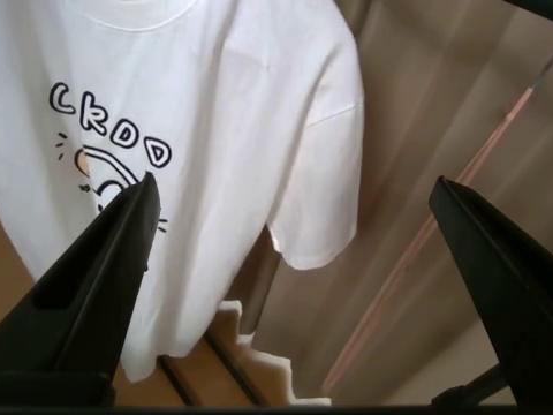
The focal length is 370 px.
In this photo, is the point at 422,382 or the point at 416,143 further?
the point at 422,382

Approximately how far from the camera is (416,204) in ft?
1.907

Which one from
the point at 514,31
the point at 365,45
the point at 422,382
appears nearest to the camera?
the point at 514,31

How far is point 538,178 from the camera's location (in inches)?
17.98

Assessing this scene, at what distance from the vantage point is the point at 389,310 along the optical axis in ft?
2.579

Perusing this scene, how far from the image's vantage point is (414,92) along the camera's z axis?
1.772ft

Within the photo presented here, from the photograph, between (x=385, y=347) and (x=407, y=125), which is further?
(x=385, y=347)

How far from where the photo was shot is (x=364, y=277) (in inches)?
28.82

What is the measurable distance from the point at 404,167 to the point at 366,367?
58.4 centimetres

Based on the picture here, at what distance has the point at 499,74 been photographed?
42.9 centimetres

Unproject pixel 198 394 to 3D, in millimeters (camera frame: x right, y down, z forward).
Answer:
(-235, 568, 1106)

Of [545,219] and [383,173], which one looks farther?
[383,173]

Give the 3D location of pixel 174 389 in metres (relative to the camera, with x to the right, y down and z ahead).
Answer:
(-0.307, 0.549, 1.101)

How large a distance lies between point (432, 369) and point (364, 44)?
0.595 metres

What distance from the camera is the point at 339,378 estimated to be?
3.511ft

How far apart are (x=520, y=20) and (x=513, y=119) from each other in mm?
112

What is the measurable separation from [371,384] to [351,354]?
0.083 metres

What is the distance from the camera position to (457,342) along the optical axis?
633mm

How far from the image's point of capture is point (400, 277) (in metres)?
0.705

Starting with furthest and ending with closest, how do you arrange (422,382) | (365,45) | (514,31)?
(422,382), (365,45), (514,31)

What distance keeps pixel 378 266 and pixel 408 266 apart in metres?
0.053

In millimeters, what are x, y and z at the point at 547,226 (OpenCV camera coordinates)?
(339, 24, 462)

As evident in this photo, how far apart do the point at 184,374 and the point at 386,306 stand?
70.2 cm
